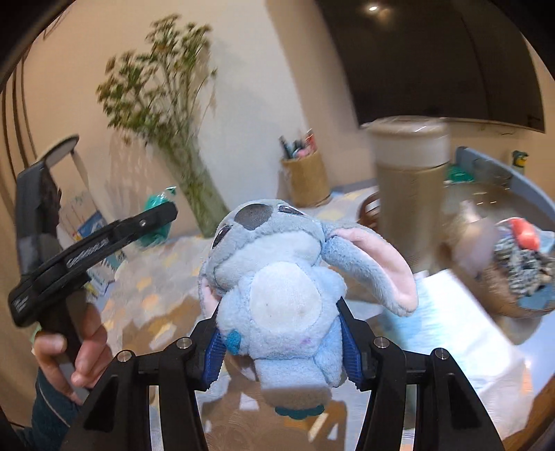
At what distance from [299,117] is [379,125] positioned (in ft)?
1.194

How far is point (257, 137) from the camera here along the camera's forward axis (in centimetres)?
45.7

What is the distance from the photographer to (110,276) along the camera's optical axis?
528 millimetres

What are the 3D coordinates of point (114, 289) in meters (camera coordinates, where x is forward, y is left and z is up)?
(0.462, 0.465, -0.122)

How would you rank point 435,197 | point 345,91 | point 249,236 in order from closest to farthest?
point 249,236 → point 435,197 → point 345,91

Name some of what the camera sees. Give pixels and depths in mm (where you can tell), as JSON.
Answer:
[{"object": "blue plush toy", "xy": [278, 278], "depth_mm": 90}, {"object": "round bin", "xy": [488, 205]}]

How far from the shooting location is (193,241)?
20.64 inches

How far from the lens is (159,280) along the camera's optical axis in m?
0.432

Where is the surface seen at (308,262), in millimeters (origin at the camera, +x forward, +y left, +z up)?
(102, -14, -8)

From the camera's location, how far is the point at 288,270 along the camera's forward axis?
0.302ft

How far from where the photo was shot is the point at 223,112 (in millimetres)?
416

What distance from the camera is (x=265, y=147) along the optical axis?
1.550ft

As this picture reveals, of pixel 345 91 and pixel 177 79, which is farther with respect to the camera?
pixel 345 91

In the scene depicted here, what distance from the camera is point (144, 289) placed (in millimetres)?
425

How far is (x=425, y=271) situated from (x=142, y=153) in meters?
0.652

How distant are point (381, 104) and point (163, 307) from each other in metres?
0.579

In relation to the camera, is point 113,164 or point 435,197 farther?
point 113,164

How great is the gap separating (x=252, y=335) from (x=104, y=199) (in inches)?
29.40
